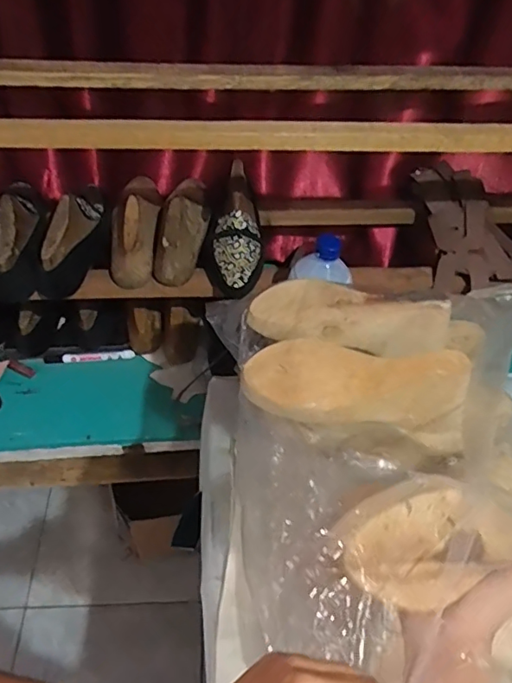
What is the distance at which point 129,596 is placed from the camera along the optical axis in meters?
1.25

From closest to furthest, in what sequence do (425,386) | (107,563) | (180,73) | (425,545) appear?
(425,545) < (425,386) < (180,73) < (107,563)

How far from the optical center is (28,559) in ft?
4.25

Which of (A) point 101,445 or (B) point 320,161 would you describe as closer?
(A) point 101,445

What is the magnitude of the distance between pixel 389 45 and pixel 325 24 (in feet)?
0.33

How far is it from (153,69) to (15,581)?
3.792 ft

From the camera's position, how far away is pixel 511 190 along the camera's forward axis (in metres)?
1.00

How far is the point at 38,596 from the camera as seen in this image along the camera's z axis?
1242 mm

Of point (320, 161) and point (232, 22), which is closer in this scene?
point (232, 22)

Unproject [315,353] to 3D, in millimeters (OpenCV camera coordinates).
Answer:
(54, 11, 485)

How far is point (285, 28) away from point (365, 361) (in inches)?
22.69

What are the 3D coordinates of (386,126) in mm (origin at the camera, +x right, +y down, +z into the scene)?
(149, -245, 610)

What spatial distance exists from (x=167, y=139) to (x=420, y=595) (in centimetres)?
47.0

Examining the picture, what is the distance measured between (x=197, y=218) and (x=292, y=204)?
0.20 metres

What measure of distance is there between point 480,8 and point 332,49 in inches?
8.51

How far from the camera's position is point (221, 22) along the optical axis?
30.38 inches

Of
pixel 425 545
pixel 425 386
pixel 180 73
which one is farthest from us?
pixel 180 73

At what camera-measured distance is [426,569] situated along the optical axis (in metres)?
0.33

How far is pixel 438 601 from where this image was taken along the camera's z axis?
1.092 feet

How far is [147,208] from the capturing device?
776 millimetres

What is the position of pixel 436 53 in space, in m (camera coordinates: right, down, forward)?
(0.273, -0.437, 0.809)

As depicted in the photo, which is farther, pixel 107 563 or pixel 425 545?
pixel 107 563

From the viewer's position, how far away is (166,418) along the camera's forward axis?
0.85m
